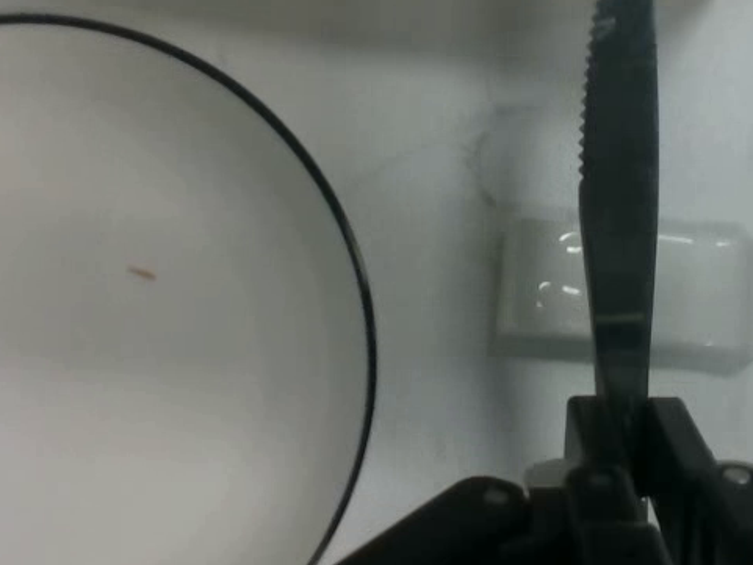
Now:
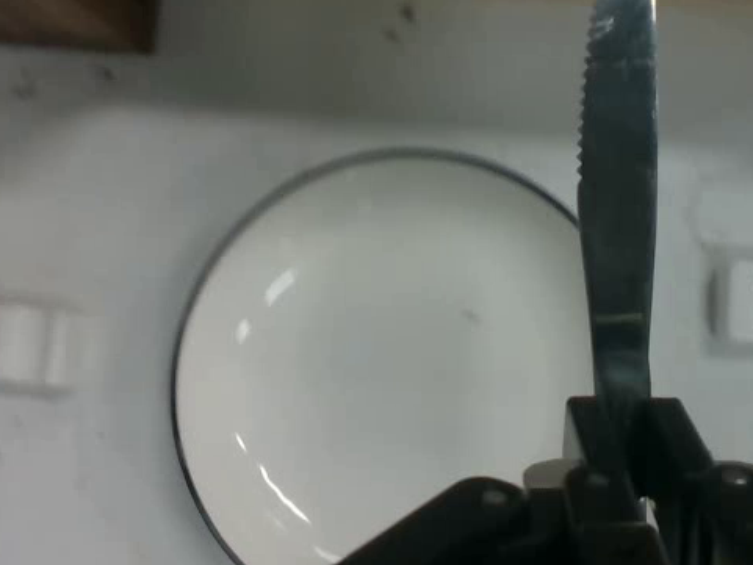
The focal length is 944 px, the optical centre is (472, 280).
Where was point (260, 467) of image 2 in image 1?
out of view
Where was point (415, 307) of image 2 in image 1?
[69, 258]
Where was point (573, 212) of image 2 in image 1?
[306, 134]
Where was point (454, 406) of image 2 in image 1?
[112, 406]
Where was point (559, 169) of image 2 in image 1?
[302, 82]
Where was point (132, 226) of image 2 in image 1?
out of view
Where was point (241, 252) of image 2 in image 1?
out of view
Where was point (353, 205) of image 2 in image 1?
out of view
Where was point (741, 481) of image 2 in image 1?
on the gripper
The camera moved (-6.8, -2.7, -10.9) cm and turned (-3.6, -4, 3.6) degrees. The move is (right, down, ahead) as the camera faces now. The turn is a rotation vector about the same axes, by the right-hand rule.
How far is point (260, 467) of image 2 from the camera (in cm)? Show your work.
Match in image 1: out of view, so can't triangulate
Estimated depth ~ 36.8 cm
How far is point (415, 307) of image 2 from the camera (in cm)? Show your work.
Match in image 1: (69, 258)
Lens distortion: small
Without the rotation = (69, 258) rotated by (3.6, 4, -3.6) degrees = (141, 223)
Disparity in x = 141 - 415 = -274 px
Pixels from centre = 141 - 472 = -331 px
Depth = (focal length * move right - pixels from centre * move ahead) / disparity = (944 * (-6.8) - (-331) * (-10.9)) / (-274) = (-6419.2 - 3607.9) / (-274) = -10027.1 / (-274) = 36.6 cm
